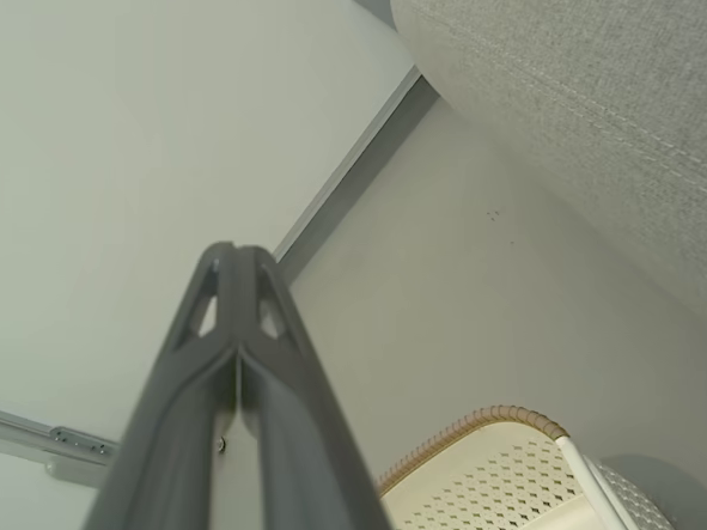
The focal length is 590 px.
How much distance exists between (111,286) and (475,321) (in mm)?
580

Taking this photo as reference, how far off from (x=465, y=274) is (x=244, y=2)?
1.508 ft

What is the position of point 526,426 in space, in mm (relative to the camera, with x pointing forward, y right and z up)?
(452, 115, -111)

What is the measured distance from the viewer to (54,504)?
3.033 ft

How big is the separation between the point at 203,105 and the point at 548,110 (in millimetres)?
618

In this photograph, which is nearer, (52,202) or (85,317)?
(52,202)

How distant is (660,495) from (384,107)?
23.67 inches

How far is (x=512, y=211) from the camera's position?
29.51 inches

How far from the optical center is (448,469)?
522 mm

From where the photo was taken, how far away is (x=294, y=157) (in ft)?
3.01

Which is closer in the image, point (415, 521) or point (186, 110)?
point (415, 521)

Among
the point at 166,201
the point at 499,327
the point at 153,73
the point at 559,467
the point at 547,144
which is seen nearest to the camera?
the point at 547,144

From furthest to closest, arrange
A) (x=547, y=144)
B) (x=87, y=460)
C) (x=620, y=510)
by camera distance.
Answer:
(x=87, y=460) → (x=620, y=510) → (x=547, y=144)

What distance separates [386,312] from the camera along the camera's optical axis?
85.2 cm

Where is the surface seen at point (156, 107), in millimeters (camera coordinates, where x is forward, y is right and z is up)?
(803, -283, 228)

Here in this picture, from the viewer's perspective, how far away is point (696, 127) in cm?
23.5

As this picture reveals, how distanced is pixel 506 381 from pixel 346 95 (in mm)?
462

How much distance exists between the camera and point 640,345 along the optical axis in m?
0.58

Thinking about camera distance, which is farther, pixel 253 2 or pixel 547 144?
pixel 253 2

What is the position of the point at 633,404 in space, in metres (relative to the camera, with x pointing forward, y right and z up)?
(0.570, 0.230, -0.117)

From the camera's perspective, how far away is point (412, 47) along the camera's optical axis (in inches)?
19.71

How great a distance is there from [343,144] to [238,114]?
0.18 m

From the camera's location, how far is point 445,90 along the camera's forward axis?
462mm
